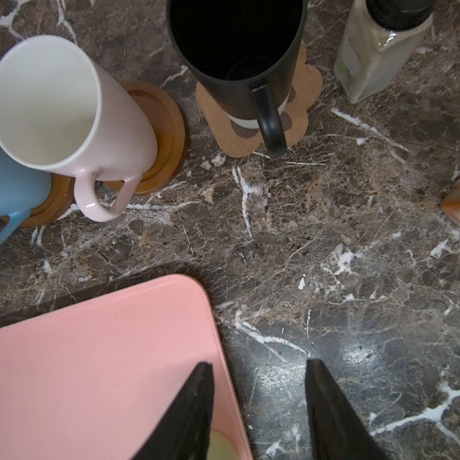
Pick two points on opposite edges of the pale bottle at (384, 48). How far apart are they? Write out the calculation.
Actual span ≈ 5.3 cm
Edges: (342, 35), (409, 56)
Span in pixels = √((409 - 342)² + (56 - 35)²) = 70 px
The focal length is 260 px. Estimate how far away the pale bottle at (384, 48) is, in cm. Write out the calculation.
Distance = focal length · actual span / span in pixels = 260 · 5.3 / 70 = 19.7 cm
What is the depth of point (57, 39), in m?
0.166
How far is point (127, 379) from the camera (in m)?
0.276
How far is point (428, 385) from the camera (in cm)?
25.0
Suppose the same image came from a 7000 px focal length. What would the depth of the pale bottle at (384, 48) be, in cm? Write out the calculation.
Distance = focal length · actual span / span in pixels = 7000 · 5.3 / 70 = 530.0 cm
